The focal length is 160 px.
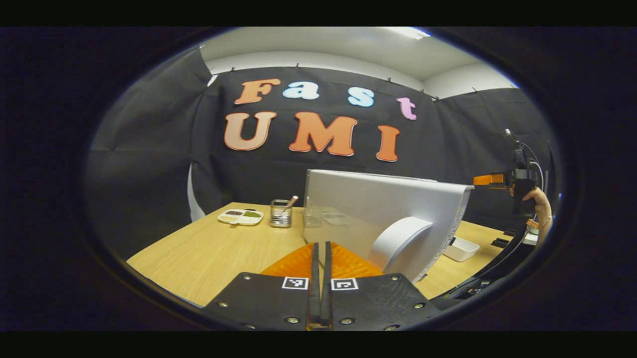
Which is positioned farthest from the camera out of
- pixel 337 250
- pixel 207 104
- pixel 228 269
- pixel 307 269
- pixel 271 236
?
pixel 207 104

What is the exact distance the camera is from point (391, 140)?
0.885 m

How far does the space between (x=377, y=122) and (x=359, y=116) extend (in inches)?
5.02

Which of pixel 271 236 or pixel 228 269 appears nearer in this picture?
pixel 228 269

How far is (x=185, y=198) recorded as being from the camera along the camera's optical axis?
0.744 metres

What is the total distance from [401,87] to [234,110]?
1219 mm

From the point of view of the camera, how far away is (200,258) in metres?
0.248

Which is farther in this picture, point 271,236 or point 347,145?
point 347,145

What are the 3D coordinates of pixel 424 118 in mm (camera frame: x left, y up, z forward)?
(-761, 522, 880)

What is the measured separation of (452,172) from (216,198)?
1650 millimetres

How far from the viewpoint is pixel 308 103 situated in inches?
34.27

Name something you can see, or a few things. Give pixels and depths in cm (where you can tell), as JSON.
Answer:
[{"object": "divided dish", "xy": [240, 217], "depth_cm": 55.1}, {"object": "wire cup", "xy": [280, 214]}, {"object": "desk", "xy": [219, 248], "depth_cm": 31.8}]

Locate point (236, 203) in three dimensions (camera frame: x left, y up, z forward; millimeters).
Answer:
(472, -139, 812)

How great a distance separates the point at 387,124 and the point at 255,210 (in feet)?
3.150

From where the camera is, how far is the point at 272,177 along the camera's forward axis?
88.7 cm

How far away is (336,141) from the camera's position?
89.5cm

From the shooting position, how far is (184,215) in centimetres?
73.8

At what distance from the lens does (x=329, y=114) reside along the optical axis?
0.886 meters
